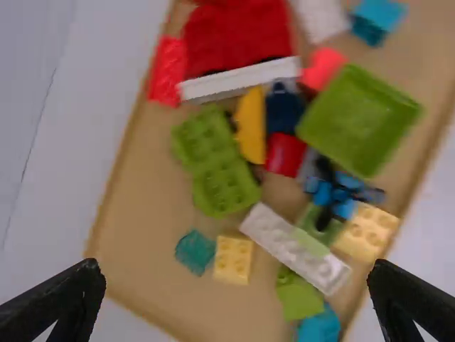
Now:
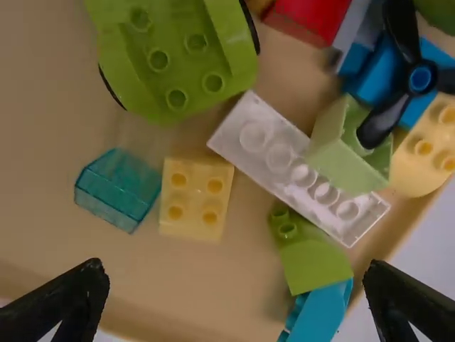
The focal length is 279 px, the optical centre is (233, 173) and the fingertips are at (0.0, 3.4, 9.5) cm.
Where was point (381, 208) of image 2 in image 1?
[347, 271]
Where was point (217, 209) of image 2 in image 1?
[243, 264]
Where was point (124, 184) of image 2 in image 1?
[198, 248]
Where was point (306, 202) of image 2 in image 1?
[298, 264]
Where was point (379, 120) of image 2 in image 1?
[326, 216]
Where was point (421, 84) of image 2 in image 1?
[342, 196]
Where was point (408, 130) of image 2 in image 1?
[345, 221]
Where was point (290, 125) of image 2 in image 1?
[281, 219]
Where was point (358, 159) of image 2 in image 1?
[311, 238]
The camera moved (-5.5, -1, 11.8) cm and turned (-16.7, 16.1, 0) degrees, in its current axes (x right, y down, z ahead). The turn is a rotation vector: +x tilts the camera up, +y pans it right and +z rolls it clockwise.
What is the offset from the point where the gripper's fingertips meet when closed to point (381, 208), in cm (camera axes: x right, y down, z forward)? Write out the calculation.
Match in image 1: (347, 271)
Lens distortion: small
Without the rotation = (347, 271) rotated by (16.7, -16.1, 0) degrees = (259, 182)
Parallax in x = 259 - 381 = -122 px
Pixels from centre = 259 - 233 = 26 px
Depth = (focal length * move right - pixels from centre * move ahead) / parallax = (279 * (-5.5) - 26 * 11.8) / (-122) = (-1534.5 - 306.8) / (-122) = -1841.3 / (-122) = 15.1 cm
Right of the camera = (x - centre x) * depth / focal length = (381 - 233) * 15.1 / 279 = 8.0 cm
Down from the camera = (y - centre y) * depth / focal length = (208 - 173) * 15.1 / 279 = 1.9 cm
Offset = (right, down, depth) - fingertips = (8.0, 1.9, 15.1) - (0.0, 3.4, 9.5) = (8.0, -1.5, 5.6) cm
Between the fingers? no
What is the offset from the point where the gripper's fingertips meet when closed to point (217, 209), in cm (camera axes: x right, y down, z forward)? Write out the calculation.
Match in image 1: (243, 264)
Lens distortion: small
Without the rotation = (243, 264) rotated by (16.7, -16.1, 0) degrees = (164, 181)
Parallax in x = 164 - 217 = -53 px
Pixels from centre = 164 - 233 = -69 px
Depth = (focal length * move right - pixels from centre * move ahead) / parallax = (279 * (-5.5) - (-69) * 11.8) / (-53) = (-1534.5 - (-814.2)) / (-53) = -720.3 / (-53) = 13.6 cm
Right of the camera = (x - centre x) * depth / focal length = (217 - 233) * 13.6 / 279 = -0.8 cm
Down from the camera = (y - centre y) * depth / focal length = (209 - 173) * 13.6 / 279 = 1.8 cm
Offset = (right, down, depth) - fingertips = (-0.8, 1.8, 13.6) - (0.0, 3.4, 9.5) = (-0.8, -1.6, 4.1) cm
Between the fingers? no
